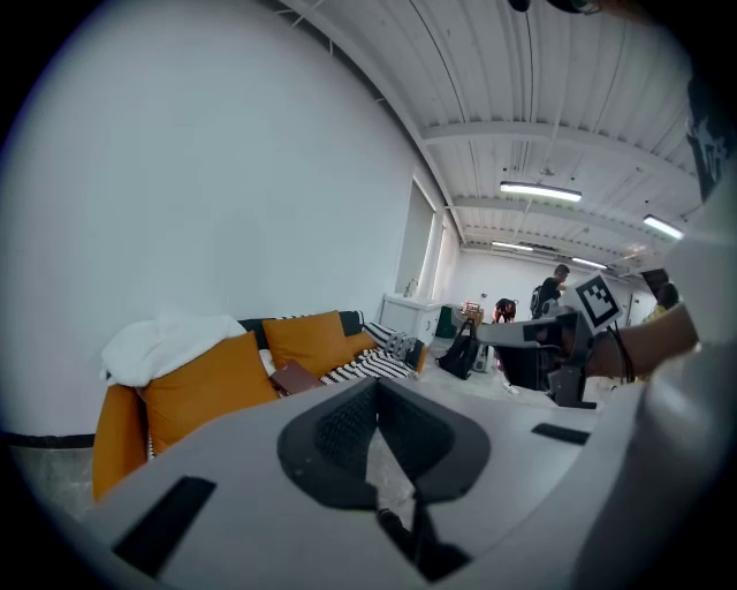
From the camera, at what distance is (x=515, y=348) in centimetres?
17.7

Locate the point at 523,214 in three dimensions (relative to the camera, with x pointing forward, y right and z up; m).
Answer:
(2.565, 3.009, 1.568)

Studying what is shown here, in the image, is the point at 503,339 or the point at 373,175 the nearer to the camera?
the point at 503,339

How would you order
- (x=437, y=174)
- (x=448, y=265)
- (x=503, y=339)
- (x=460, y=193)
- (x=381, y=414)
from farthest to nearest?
(x=448, y=265) → (x=460, y=193) → (x=437, y=174) → (x=503, y=339) → (x=381, y=414)

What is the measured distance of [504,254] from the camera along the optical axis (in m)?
4.46

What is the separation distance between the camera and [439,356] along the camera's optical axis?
7.529 ft

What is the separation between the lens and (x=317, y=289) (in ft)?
3.91

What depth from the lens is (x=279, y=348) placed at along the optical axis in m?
0.81

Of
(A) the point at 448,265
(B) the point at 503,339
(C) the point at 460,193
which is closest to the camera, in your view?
(B) the point at 503,339

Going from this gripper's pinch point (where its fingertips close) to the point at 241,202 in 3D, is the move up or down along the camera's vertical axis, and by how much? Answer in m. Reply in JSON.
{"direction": "up", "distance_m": 0.508}

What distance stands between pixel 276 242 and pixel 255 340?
53.8 centimetres

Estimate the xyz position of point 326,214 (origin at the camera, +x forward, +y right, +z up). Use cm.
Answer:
(110.9, -29.5, 54.8)

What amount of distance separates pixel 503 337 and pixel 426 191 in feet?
9.83

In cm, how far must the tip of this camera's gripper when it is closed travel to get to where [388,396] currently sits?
1.9

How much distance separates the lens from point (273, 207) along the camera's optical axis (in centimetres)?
81.9

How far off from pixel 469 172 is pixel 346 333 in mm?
2939

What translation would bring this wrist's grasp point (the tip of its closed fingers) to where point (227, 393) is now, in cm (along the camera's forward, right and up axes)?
(37.3, -53.1, -31.0)

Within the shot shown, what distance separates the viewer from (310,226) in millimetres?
1036

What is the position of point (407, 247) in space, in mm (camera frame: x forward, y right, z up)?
(2481, 552, 705)

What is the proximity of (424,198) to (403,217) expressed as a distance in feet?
3.93

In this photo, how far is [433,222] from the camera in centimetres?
328.7

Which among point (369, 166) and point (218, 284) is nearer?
point (218, 284)

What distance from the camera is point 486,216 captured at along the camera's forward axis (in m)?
3.36

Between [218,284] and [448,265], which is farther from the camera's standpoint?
[448,265]

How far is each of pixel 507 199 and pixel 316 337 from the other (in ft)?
12.53

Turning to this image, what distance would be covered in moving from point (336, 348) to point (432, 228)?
3188mm

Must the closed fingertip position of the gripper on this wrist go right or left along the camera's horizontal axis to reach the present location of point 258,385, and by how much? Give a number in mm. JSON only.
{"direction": "left", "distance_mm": 465}
